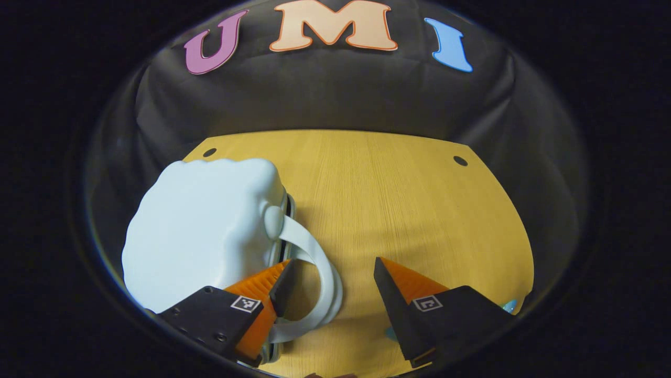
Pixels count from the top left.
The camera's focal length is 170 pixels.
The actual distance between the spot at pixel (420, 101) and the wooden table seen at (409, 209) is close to 26 cm.
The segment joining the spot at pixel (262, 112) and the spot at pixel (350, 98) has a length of 20 cm.
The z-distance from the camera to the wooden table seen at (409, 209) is 22 cm.
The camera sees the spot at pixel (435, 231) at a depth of 19 cm.
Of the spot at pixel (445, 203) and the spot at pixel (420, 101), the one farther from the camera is the spot at pixel (420, 101).
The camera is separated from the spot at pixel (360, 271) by 16 cm.
